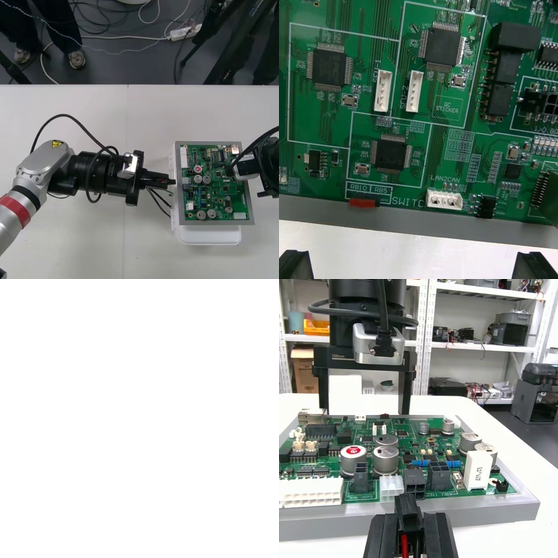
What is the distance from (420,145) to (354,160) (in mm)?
23

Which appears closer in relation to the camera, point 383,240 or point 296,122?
point 296,122

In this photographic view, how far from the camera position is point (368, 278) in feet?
0.645

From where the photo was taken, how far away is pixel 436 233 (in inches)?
3.40

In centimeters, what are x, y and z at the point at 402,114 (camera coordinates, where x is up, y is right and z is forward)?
(0.8, -0.5, 7.6)

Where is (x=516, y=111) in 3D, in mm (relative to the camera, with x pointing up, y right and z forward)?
(9, 33, 77)

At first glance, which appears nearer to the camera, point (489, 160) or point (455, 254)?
point (489, 160)

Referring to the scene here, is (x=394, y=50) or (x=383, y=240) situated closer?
(x=394, y=50)

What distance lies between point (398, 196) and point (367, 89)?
0.039 m

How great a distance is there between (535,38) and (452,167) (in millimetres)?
46

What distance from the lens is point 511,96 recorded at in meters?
0.073

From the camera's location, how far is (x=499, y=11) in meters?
0.070

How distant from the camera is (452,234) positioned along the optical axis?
8.7 cm

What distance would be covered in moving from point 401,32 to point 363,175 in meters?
0.048

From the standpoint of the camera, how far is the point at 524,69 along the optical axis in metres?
0.074

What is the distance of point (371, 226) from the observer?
0.084m

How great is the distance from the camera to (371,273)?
7.72 inches

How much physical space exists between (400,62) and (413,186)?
1.66 inches

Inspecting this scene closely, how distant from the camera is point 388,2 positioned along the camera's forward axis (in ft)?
0.223

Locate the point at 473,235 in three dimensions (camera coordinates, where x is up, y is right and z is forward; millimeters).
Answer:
(-37, 21, 87)

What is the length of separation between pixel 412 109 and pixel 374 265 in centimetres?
17.5
